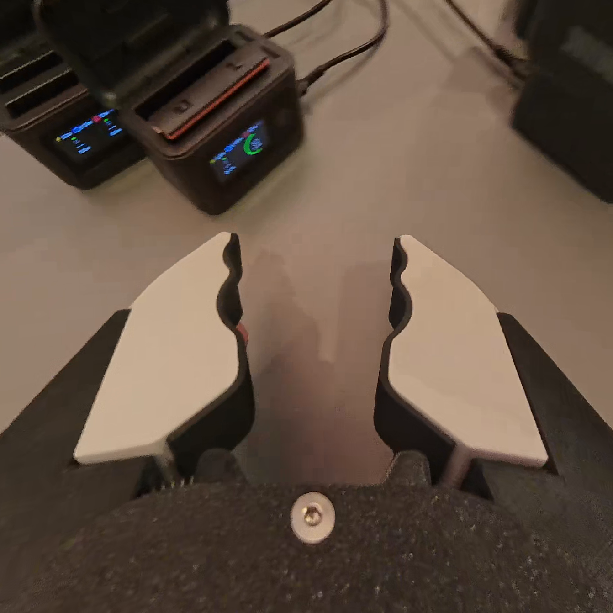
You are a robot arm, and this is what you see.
What's the depth to pixel (411,292)? Report lengths in m.
~0.096 meters
How much depth separates pixel (55,381) from pixel (354,110)? Report lengths in m.
~0.125 meters
Could you tell me how far apart pixel (509,445) and pixel (344,266) really are? Report lengths in m.
~0.121 meters
Tell which is farther away: pixel (581,67) or pixel (509,445).
pixel (581,67)
